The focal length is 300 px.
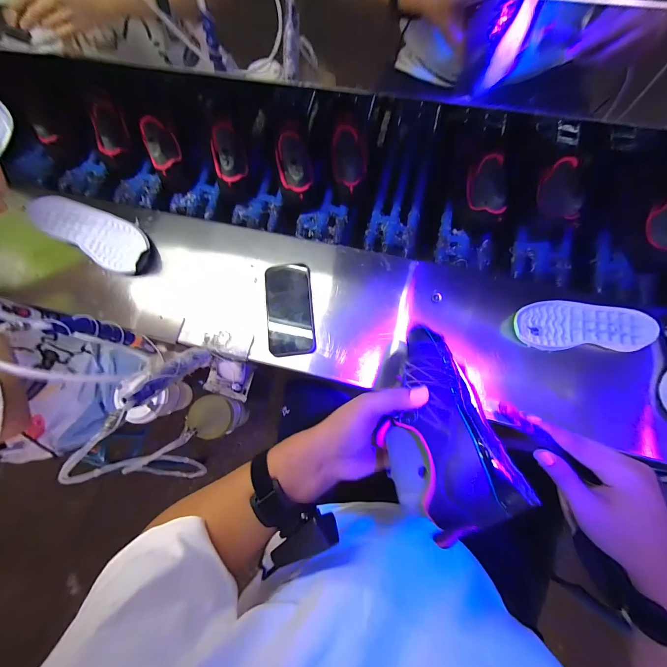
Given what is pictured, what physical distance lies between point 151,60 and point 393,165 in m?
0.69

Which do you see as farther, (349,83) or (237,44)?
(237,44)

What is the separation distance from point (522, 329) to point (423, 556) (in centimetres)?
36.1

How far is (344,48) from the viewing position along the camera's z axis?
0.68 meters

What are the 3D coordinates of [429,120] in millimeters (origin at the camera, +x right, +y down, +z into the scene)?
(209, -467, 656)

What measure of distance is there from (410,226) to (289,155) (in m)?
0.26

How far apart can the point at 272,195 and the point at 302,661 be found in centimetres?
69.3

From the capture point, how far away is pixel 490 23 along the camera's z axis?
41.8cm

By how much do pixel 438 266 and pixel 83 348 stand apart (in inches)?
30.39

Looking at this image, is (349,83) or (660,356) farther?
(349,83)

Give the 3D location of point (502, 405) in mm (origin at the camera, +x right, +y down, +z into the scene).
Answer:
(170, 72, 300)

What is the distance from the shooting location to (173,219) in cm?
61.0

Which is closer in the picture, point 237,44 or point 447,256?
point 447,256

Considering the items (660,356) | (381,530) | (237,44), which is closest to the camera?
(381,530)

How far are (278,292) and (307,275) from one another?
0.196ft

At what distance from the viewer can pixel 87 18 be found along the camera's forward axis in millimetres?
545

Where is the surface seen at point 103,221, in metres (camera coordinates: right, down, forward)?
(-0.475, -0.232, 0.618)

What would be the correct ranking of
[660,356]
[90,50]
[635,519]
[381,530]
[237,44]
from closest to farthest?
[635,519], [381,530], [660,356], [90,50], [237,44]

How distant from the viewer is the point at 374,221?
61.1cm

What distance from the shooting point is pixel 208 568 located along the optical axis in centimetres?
26.3

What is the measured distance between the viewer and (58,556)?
106.0 centimetres

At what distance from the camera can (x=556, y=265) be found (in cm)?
56.2

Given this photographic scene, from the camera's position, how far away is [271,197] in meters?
0.65
